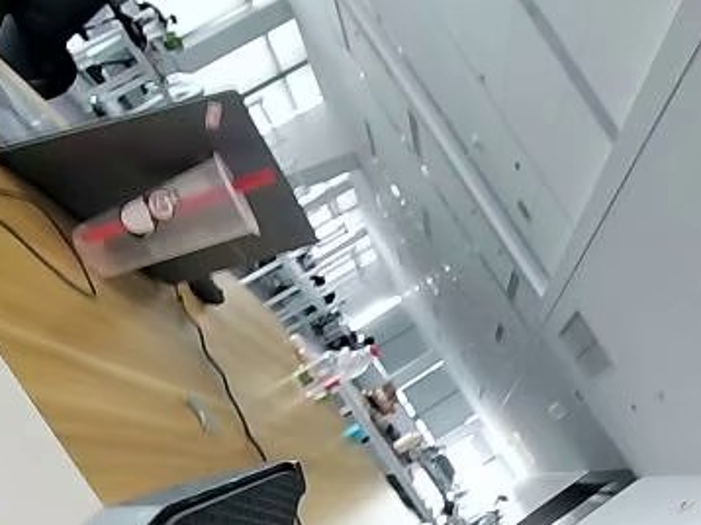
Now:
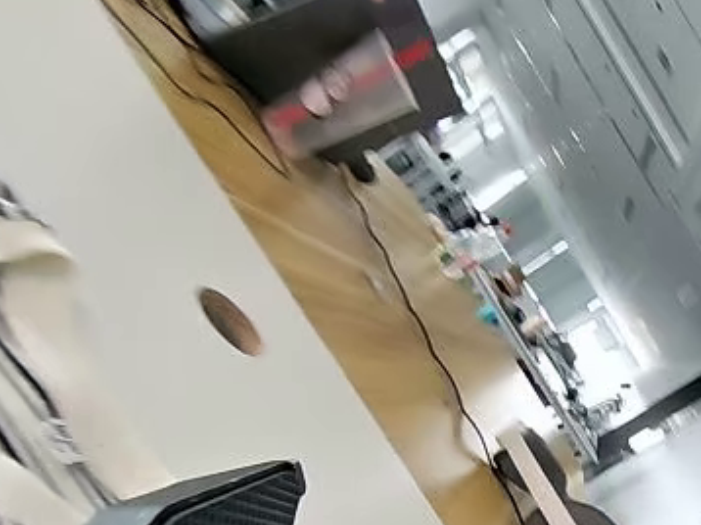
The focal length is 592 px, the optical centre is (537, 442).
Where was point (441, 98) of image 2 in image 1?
[288, 224]
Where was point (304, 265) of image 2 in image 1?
[95, 397]
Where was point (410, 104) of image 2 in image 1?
[248, 228]
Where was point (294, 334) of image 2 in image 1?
[51, 487]
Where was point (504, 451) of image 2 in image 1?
out of view
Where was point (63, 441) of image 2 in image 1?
out of view
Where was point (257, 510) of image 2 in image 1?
on the gripper
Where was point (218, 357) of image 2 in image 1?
out of view
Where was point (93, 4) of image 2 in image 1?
out of view
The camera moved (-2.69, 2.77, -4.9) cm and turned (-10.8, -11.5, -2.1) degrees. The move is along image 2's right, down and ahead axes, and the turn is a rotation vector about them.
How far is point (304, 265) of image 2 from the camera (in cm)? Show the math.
Same point in image 1: (95, 397)
Lens distortion: small
Without the rotation = (95, 397) rotated by (10.8, 11.5, 2.1) degrees = (251, 281)
Disparity in x = 251 - 304 = -53 px
Pixels from centre = 251 - 537 = -286 px
Depth = (focal length * move right - pixels from centre * move ahead) / disparity = (592 * (-2.69) - (-286) * (-4.9)) / (-53) = (-1592.48 - 1401.4) / (-53) = -2993.88 / (-53) = 56.5 cm
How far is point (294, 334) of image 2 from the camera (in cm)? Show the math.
Same point in image 1: (51, 487)
Lens distortion: small
Without the rotation = (51, 487) rotated by (10.8, 11.5, 2.1) degrees = (223, 362)
Disparity in x = 223 - 294 = -71 px
Pixels from centre = 223 - 537 = -314 px
Depth = (focal length * move right - pixels from centre * move ahead) / disparity = (592 * (-2.69) - (-314) * (-4.9)) / (-71) = (-1592.48 - 1538.6) / (-71) = -3131.08 / (-71) = 44.1 cm
